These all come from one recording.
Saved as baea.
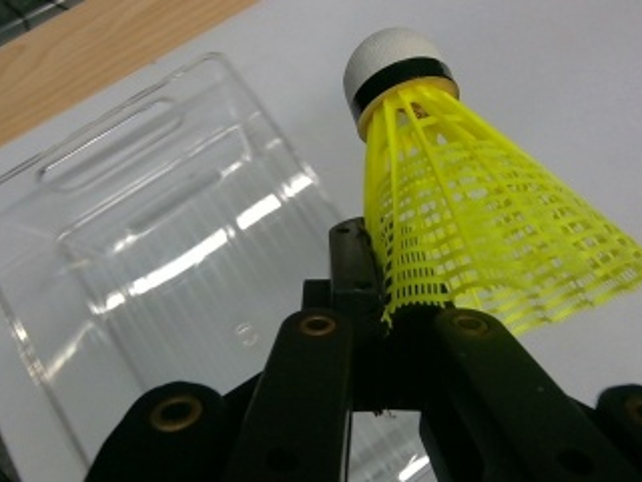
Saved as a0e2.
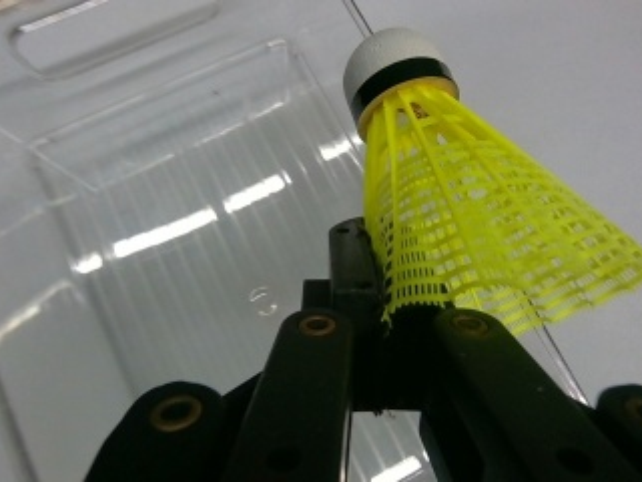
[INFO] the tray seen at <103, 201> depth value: 22.0 cm
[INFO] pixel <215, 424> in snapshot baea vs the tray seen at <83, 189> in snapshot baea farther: the tray seen at <83, 189> in snapshot baea
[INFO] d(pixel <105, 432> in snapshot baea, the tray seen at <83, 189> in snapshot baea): 15.8 cm
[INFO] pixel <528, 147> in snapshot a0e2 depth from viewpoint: 23.1 cm
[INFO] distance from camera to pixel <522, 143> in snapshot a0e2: 23.1 cm
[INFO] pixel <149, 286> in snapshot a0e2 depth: 21.3 cm
